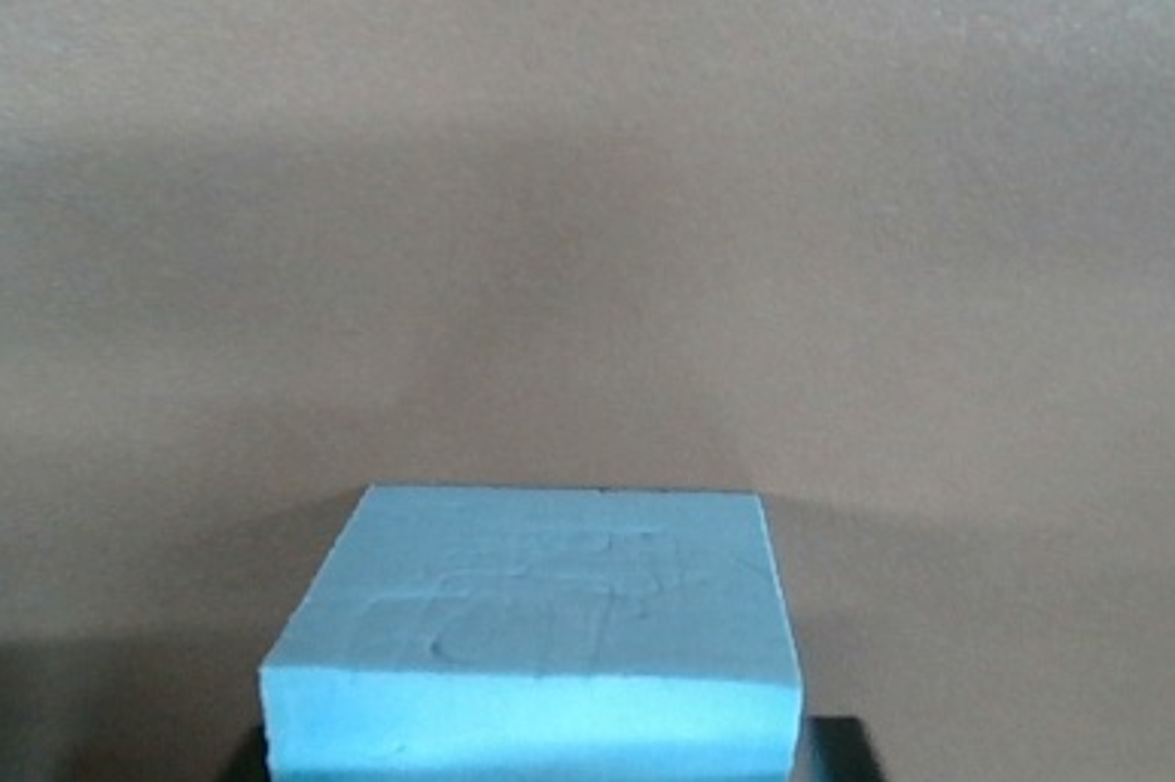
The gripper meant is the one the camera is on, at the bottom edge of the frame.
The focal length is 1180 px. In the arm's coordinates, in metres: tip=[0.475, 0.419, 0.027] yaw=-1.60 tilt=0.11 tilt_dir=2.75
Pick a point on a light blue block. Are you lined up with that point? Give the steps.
Light blue block: pixel (537, 689)
Where the gripper would land: (556, 765)
Offset right in the picture ≈ 0.001 m
Offset up in the picture ≈ 0.026 m
Picture right, in the arm's axes = (cos(yaw), sin(yaw)) = (cos(-1.60), sin(-1.60)) = (-0.029, -1.000)
Picture up, in the arm's axes = (-sin(yaw), cos(yaw)) = (1.000, -0.029)
Move = offset right × picture right + offset up × picture up = 0.001 × (-0.029, -1.000) + 0.026 × (1.000, -0.029) = (0.026, -0.002) m
Goal = tip + move = (0.475, 0.419) + (0.026, -0.002) = (0.501, 0.417) m
Distance to move = √(0.026² + (-0.002)²) = 0.026 m
Lined up (within 0.02 m)? 0.026 ≥ 0.02, so no
